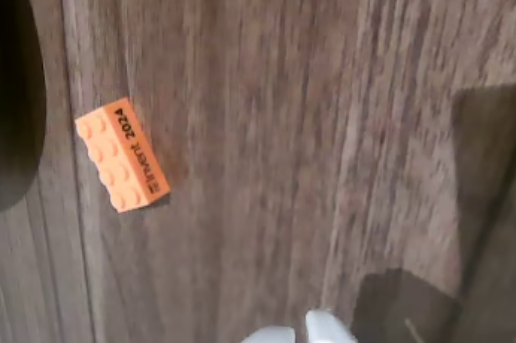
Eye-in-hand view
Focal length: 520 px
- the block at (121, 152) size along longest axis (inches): 1.3
